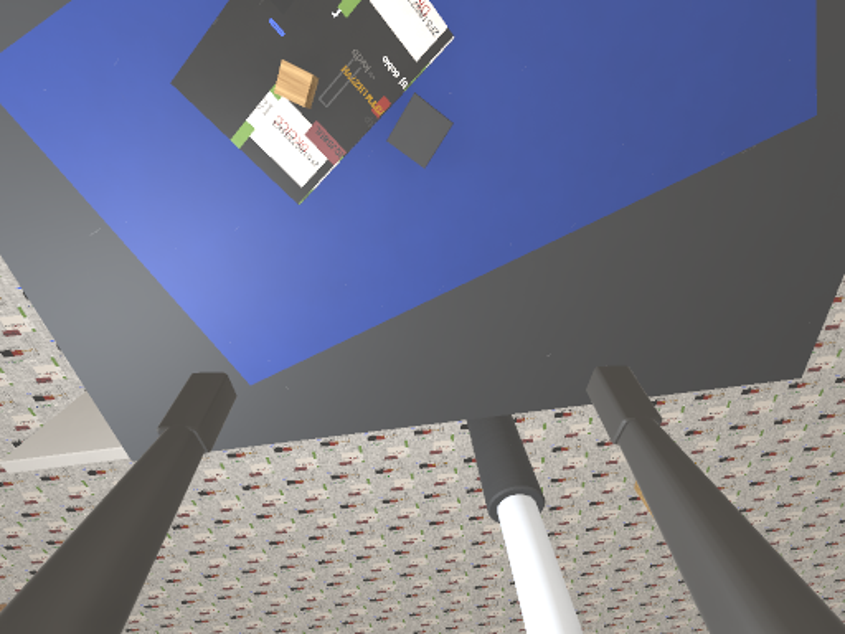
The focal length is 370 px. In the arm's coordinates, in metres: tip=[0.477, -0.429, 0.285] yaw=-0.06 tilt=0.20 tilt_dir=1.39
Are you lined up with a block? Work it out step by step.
Block: at (420, 131)
Going straight down, the gripper lands at: (404, 201)
Error right in the picture ~ 0.015 m
Error up in the picture ~ 0.065 m
Picture right, in the arm's axes = (cos(yaw), sin(yaw)) = (cos(-0.06), sin(-0.06)) = (0.998, -0.060)
Picture up, in the arm's axes = (-sin(yaw), cos(yaw)) = (0.060, 0.998)
Move = error right * picture right + error up * picture up = 0.015 * (0.998, -0.060) + 0.065 * (0.060, 0.998) = (0.019, 0.064) m
Goal = tip + move = (0.477, -0.429) + (0.019, 0.064) = (0.496, -0.365) m
Length of the move = sqrt(0.019**2 + 0.064**2) = 0.067 m
Lined up (within 0.02 m)? 0.067 >= 0.02, so no
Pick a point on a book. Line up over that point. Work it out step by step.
Book: at (325, 43)
Going straight down, the gripper lands at: (404, 201)
Error right in the picture ~ -0.063 m
Error up in the picture ~ 0.131 m
Picture right, in the arm's axes = (cos(yaw), sin(yaw)) = (cos(-0.06), sin(-0.06)) = (0.998, -0.060)
Picture up, in the arm's axes = (-sin(yaw), cos(yaw)) = (0.060, 0.998)
Move = error right * picture right + error up * picture up = -0.063 * (0.998, -0.060) + 0.131 * (0.060, 0.998) = (-0.055, 0.135) m
Goal = tip + move = (0.477, -0.429) + (-0.055, 0.135) = (0.422, -0.294) m
Length of the move = sqrt((-0.055)**2 + 0.135**2) = 0.146 m
Lined up before moving (within 0.02 m)? 0.146 >= 0.02, so no
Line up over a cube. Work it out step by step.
Cube: at (296, 85)
Going straight down, the gripper lands at: (404, 201)
Error right in the picture ~ -0.086 m
Error up in the picture ~ 0.099 m
Picture right, in the arm's axes = (cos(yaw), sin(yaw)) = (cos(-0.06), sin(-0.06)) = (0.998, -0.060)
Picture up, in the arm's axes = (-sin(yaw), cos(yaw)) = (0.060, 0.998)
Move = error right * picture right + error up * picture up = -0.086 * (0.998, -0.060) + 0.099 * (0.060, 0.998) = (-0.080, 0.104) m
Goal = tip + move = (0.477, -0.429) + (-0.080, 0.104) = (0.397, -0.325) m
Length of the move = sqrt((-0.080)**2 + 0.104**2) = 0.131 m
Lined up before moving (within 0.02 m)? 0.131 >= 0.02, so no
